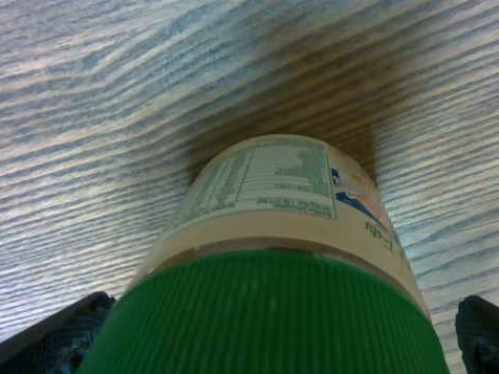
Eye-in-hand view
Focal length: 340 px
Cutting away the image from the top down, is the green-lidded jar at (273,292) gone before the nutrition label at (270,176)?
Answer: no
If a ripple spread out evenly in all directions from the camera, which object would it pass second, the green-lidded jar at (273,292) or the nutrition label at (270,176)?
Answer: the nutrition label
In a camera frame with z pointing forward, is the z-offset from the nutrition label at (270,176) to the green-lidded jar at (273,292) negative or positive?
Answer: negative
